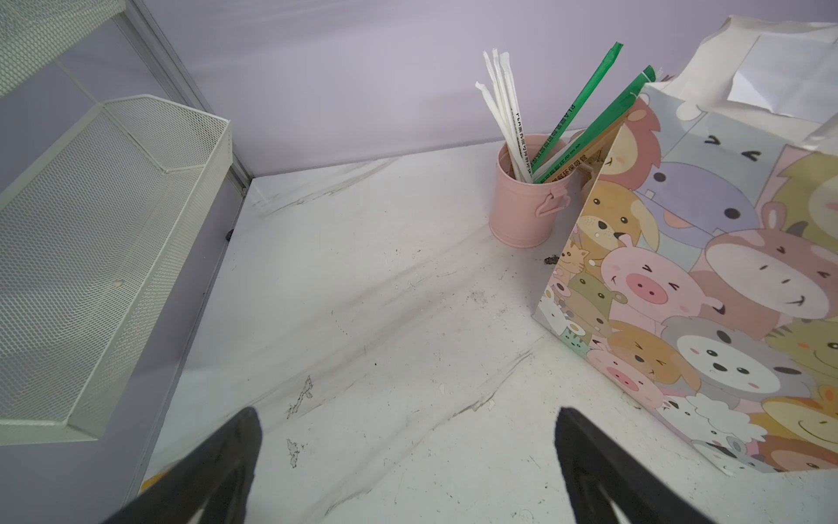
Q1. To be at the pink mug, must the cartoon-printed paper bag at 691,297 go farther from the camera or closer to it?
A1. farther

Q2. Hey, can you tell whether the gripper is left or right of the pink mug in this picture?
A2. left

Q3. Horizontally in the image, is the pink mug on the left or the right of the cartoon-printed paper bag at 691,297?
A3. left

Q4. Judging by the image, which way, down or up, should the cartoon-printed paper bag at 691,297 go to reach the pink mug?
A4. up

